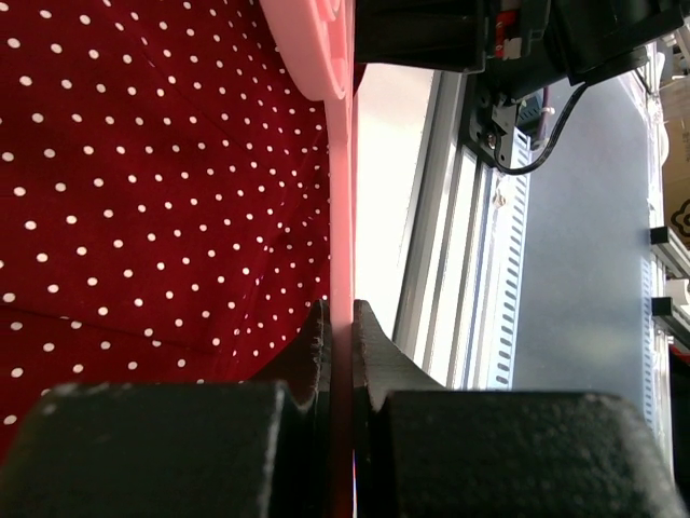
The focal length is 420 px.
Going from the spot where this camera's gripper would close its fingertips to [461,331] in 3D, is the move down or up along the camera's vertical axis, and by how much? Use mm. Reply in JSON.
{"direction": "down", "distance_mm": 39}

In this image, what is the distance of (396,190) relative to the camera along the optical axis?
1.048ft

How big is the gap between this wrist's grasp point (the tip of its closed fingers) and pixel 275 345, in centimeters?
8.6

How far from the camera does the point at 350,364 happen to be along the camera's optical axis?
95 millimetres

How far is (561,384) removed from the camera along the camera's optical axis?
1.436ft

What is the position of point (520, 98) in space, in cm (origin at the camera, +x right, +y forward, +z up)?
(17.1, 41.8, 16.3)

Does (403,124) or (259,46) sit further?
(403,124)

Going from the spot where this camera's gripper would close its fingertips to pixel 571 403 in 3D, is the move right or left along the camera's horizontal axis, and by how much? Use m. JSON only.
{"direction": "right", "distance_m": 0.020}

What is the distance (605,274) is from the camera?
0.553 m

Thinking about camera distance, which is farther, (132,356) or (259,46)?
(259,46)

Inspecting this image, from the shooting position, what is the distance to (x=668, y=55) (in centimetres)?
99.8

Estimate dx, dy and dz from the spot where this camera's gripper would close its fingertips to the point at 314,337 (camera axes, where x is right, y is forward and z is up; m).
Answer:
(-0.007, -0.042, -0.001)

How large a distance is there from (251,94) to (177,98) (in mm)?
42

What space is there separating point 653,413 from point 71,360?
72.5cm

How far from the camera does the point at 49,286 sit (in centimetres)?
16.0

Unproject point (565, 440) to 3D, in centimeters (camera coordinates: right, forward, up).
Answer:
(1.6, 3.2, -1.3)

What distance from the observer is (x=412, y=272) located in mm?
322

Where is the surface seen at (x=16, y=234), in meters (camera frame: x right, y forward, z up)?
(-0.124, 0.155, 0.010)

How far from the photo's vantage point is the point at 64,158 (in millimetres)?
167

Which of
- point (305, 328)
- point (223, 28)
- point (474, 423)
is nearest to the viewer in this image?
point (474, 423)

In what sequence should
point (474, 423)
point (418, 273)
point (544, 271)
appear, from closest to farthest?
point (474, 423) → point (418, 273) → point (544, 271)

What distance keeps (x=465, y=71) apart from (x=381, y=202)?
0.125 meters

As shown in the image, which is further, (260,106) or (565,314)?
(565,314)

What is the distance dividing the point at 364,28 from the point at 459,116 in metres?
0.214

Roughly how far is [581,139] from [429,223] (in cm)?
36.2

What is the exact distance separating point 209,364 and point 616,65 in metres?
0.378

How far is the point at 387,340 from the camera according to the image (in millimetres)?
106
